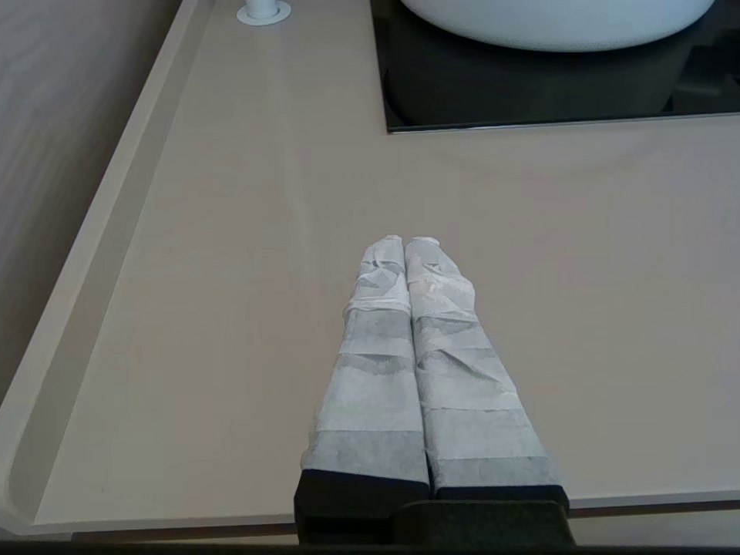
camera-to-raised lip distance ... 11 inches.
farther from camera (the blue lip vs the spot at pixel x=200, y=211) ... Not in the image.
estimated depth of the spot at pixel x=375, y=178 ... 14 inches.
